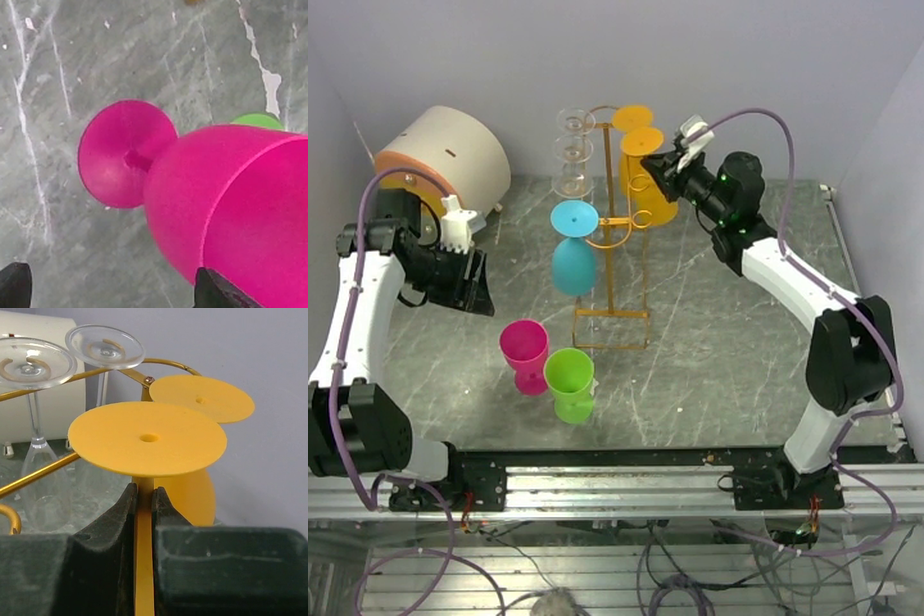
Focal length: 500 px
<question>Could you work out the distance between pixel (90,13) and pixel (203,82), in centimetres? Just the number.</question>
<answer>9</answer>
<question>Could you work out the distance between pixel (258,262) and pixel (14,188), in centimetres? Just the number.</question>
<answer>16</answer>
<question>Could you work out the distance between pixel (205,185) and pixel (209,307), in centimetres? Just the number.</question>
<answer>7</answer>
